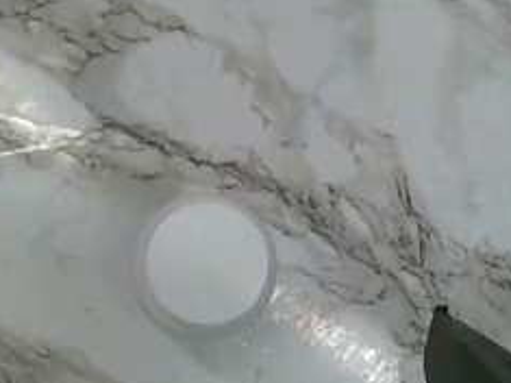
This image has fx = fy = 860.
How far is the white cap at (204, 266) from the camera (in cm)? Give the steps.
Real size: about 4.4 cm
Endpoints: (204, 194), (204, 336)
Size in pixels = 336 - 194 = 142 px
Distance = focal length * real size / size in pixels = 860 * 4.4 / 142 = 26.6 cm
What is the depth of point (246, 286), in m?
0.27
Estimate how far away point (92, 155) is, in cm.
35.3
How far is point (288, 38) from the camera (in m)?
0.36
